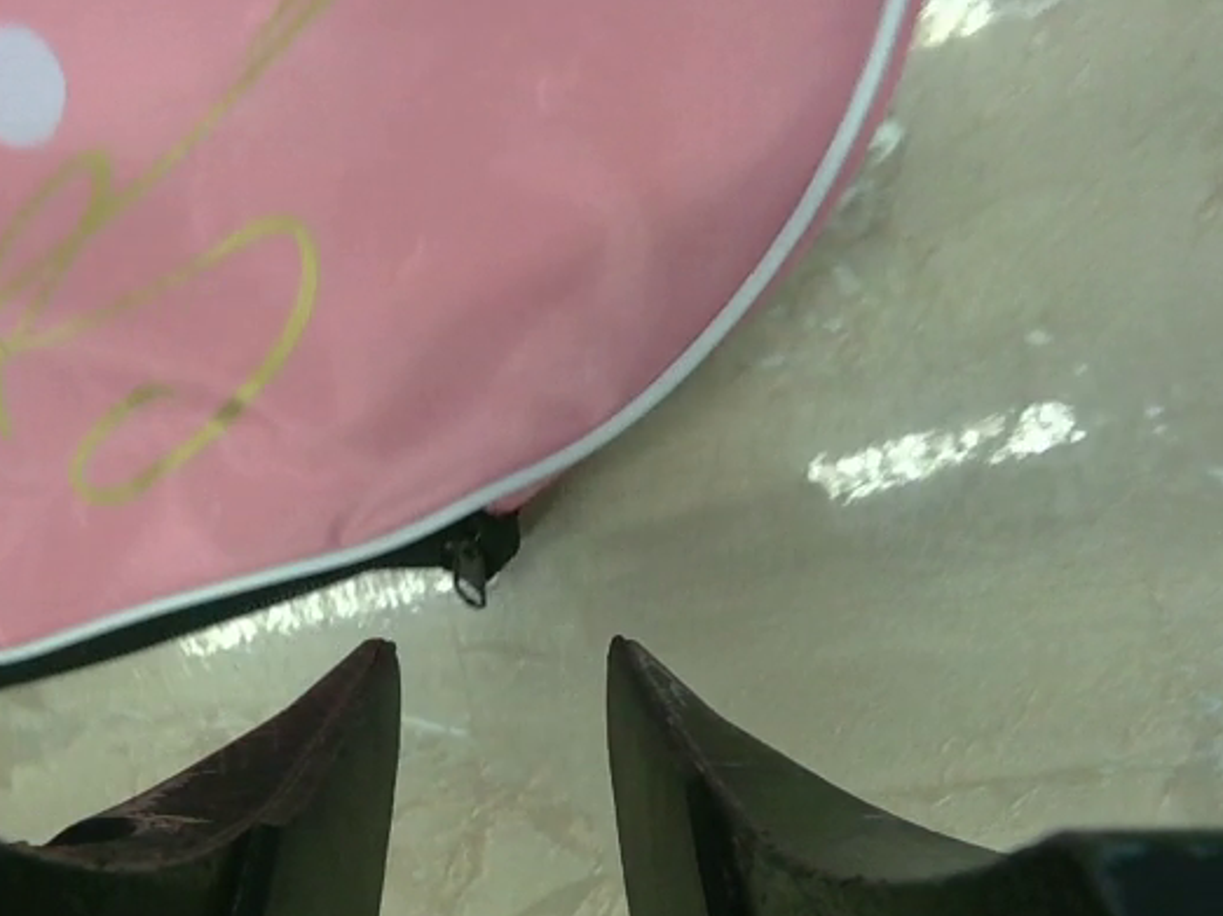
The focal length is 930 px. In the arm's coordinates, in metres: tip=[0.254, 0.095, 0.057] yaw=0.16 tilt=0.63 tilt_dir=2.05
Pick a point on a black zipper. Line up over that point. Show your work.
Black zipper: pixel (476, 547)
Going straight down, the gripper lands at: (553, 572)
Gap right in the picture ≈ -0.013 m
Gap up in the picture ≈ 0.009 m
Picture right, in the arm's axes = (cos(yaw), sin(yaw)) = (cos(0.16), sin(0.16)) = (0.987, 0.159)
Picture up, in the arm's axes = (-sin(yaw), cos(yaw)) = (-0.159, 0.987)
Move = gap right × picture right + gap up × picture up = -0.013 × (0.987, 0.159) + 0.009 × (-0.159, 0.987) = (-0.014, 0.007) m
Goal = tip + move = (0.254, 0.095) + (-0.014, 0.007) = (0.240, 0.102) m
Distance to move = √((-0.014)² + 0.007²) = 0.016 m
Lined up before moving (within 0.02 m)? 0.016 < 0.02, so yes
